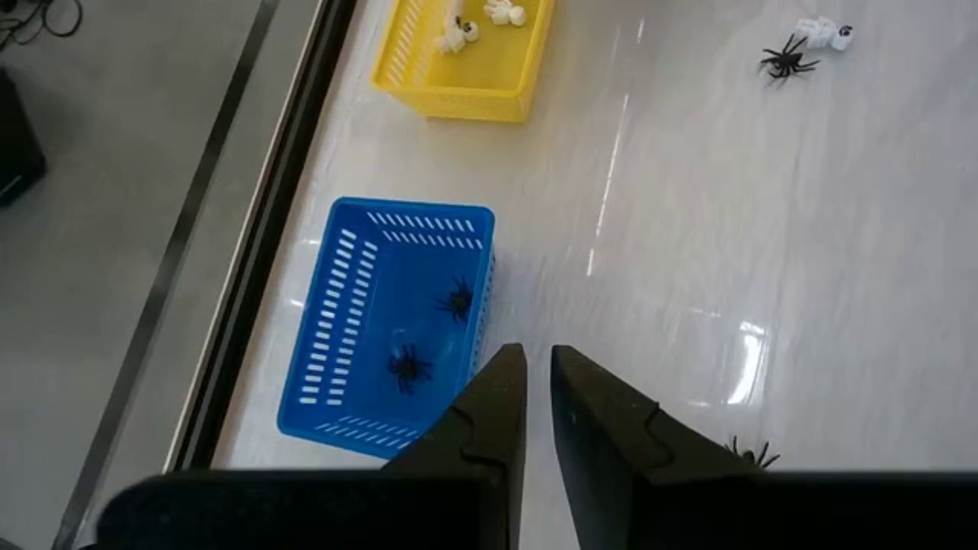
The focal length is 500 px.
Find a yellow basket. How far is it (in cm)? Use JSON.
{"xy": [494, 93], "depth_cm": 32.2}
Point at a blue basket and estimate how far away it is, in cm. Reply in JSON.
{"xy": [402, 249], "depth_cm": 36.5}
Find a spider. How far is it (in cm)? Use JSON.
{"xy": [405, 365], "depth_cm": 34.4}
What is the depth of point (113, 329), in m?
1.56
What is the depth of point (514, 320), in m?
0.34
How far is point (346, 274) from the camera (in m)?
0.34
